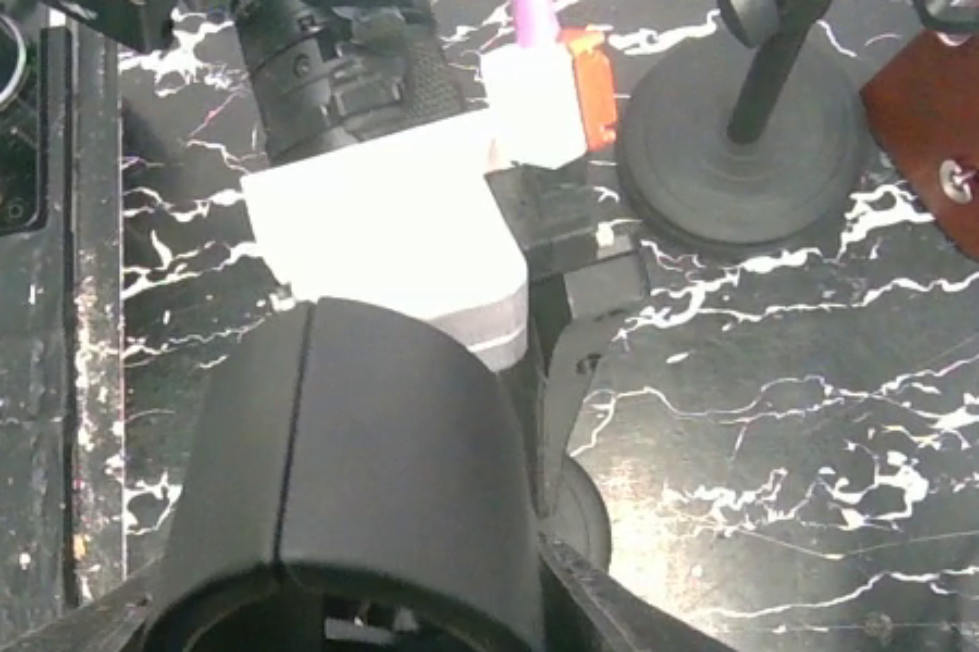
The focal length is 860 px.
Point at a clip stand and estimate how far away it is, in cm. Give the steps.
Location: (729, 170)
Edges: (646, 77), (851, 82)
Apparent span = sqrt((851 - 646)**2 + (82 - 77)**2) = 205 px
Physical span ~ 9.6 cm
Depth = focal length * physical span / apparent span = 860 * 9.6 / 205 = 40.3 cm
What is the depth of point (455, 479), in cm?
10.8
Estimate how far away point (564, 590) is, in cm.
11.7
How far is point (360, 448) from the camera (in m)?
0.103
